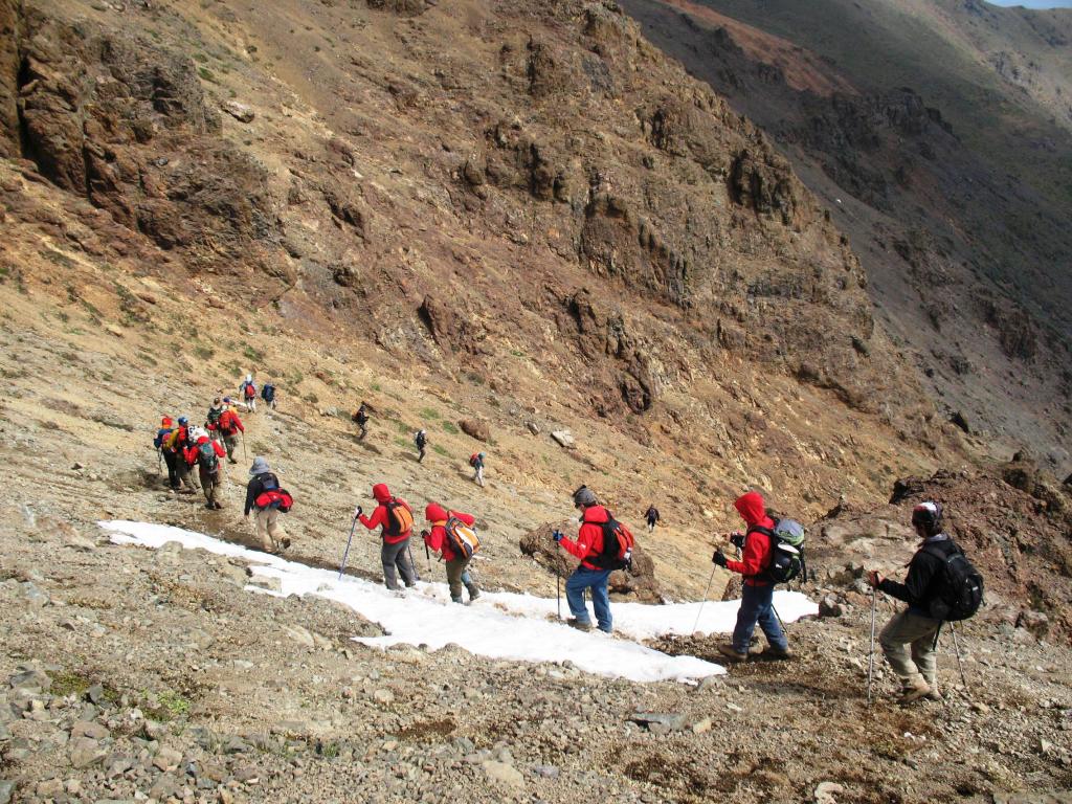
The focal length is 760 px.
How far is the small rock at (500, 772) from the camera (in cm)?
441.8
